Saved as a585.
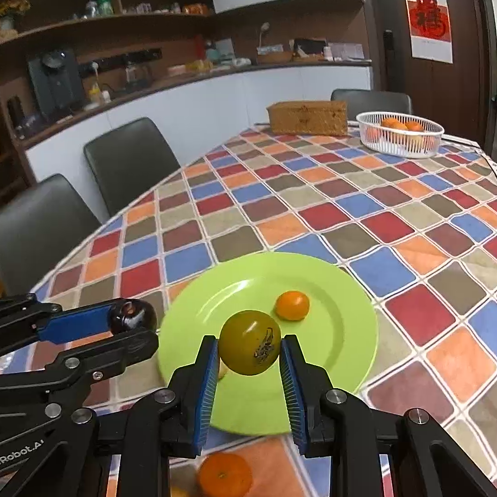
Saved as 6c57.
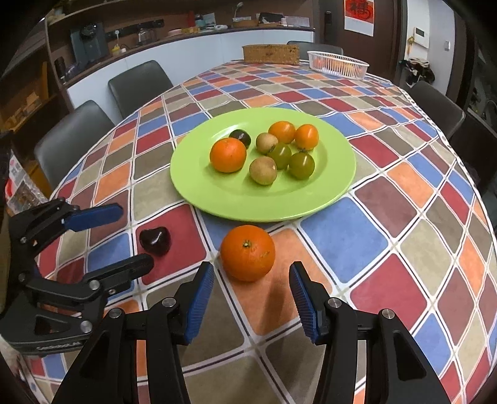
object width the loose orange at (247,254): 39 mm
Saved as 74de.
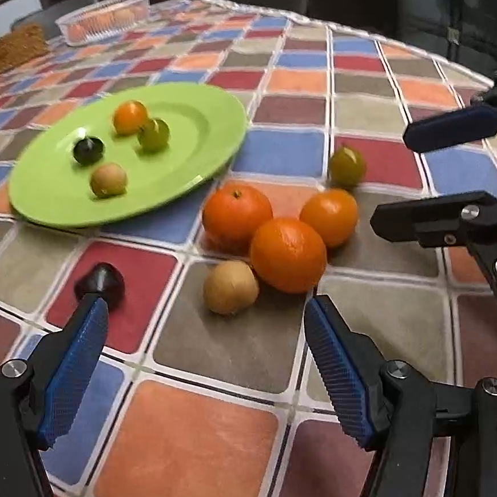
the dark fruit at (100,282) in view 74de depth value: 180 mm
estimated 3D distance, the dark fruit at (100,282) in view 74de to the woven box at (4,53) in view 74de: 878 mm
